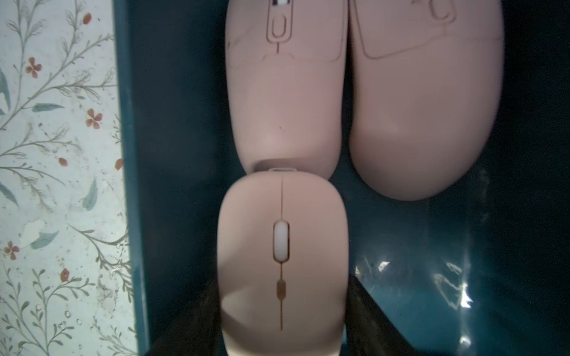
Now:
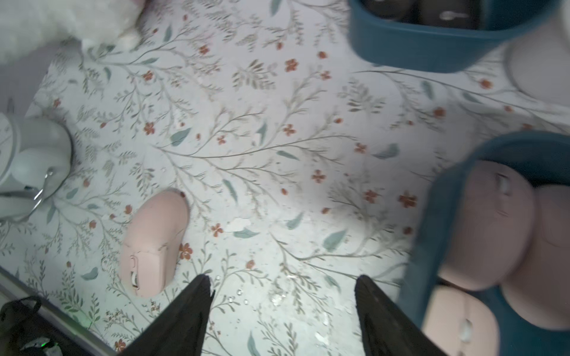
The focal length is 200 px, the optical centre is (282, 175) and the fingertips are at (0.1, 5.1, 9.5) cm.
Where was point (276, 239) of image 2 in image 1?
[79, 230]
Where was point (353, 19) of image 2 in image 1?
out of view
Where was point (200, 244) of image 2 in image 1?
[3, 275]
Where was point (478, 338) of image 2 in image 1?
[305, 240]
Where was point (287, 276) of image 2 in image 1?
[110, 271]
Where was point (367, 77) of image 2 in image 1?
out of view
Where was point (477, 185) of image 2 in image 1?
[243, 13]
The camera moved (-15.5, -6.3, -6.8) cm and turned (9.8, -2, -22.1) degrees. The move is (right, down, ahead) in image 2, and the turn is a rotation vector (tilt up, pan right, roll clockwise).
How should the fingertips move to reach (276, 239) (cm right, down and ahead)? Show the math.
In image 1: (79, 230)
Lens distortion: small
With the camera's turn undone = (79, 230) rotated by (-9.8, 2, 22.1) degrees = (75, 184)
Parallax in x = 75 - 276 = -201 px
Pixels from centre = 75 - 282 = -207 px
Depth = (focal length × move right - pixels from centre × move ahead) / parallax = (200 × (-15.5) - (-207) × (-6.8)) / (-201) = (-3100 - 1407.6) / (-201) = -4507.6 / (-201) = 22.4 cm
Right of the camera ≈ -0.7 cm
Down from the camera ≈ 6.8 cm
From the fingertips = (right, down, depth) - fingertips = (-0.7, 6.8, 22.4) - (0.1, 5.1, 9.5) = (-0.8, 1.7, 12.9) cm
Between the fingers? no
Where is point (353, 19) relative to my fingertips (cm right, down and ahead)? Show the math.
In image 1: out of view, so can't triangulate
Estimated depth ≈ 20.0 cm
Right of the camera ≈ 7.1 cm
Down from the camera ≈ -14.6 cm
From the fingertips = (right, down, depth) - fingertips = (7.1, -14.6, 20.0) - (0.1, 5.1, 9.5) = (7.0, -19.7, 10.5) cm
Between the fingers? no
